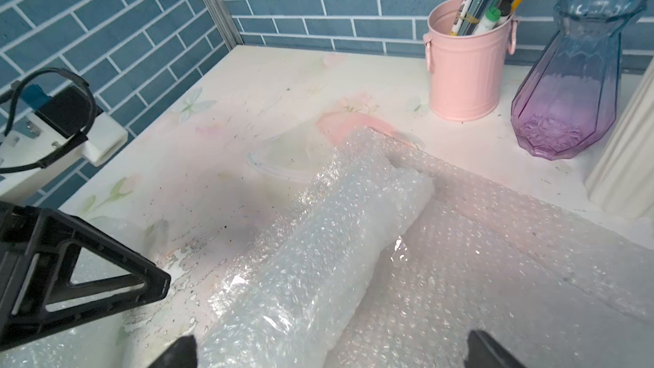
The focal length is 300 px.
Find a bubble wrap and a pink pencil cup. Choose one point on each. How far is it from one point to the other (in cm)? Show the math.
Bubble wrap: at (268, 345), depth: about 21.7 cm
Pink pencil cup: at (466, 61), depth: about 34.7 cm
Gap in the image plane: about 31.5 cm
Depth gap = 34.7 - 21.7 = 13.0 cm
Straight-line distance = sqrt(gap in the image plane^2 + depth gap^2) = sqrt(31.5^2 + 13.0^2) = 34.1 cm
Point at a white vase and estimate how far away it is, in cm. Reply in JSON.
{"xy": [636, 186], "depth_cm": 25.5}
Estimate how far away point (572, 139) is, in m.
0.30
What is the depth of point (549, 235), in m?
0.29
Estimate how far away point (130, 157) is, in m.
0.59
